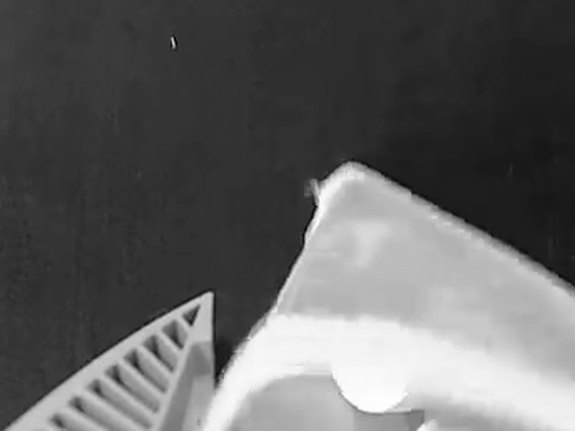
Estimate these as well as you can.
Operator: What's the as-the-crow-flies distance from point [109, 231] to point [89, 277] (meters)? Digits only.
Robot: 0.019
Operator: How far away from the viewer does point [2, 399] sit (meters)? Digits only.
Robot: 0.277
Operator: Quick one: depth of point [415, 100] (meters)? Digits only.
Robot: 0.294
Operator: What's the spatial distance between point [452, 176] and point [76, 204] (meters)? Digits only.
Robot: 0.143
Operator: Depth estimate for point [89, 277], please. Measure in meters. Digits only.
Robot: 0.282
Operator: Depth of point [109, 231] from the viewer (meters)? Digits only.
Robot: 0.283
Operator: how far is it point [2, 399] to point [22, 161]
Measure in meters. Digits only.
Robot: 0.088
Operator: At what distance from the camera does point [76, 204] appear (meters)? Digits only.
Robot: 0.283
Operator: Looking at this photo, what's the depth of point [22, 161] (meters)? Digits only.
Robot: 0.283
